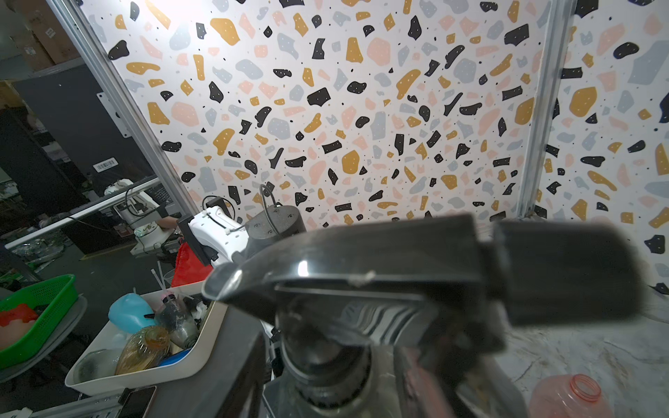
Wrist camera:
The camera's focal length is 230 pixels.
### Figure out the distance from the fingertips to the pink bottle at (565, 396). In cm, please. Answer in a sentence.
Distance from the claw tips to the pink bottle at (565, 396) is estimated at 43.8cm.

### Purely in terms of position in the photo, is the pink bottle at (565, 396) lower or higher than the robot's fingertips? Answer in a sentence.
The pink bottle at (565, 396) is lower in the photo.

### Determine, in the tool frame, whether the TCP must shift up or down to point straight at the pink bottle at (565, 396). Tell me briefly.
It's down in the gripper's frame.

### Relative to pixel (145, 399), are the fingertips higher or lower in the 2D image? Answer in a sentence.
In the 2D image, the fingertips appear higher than pixel (145, 399).

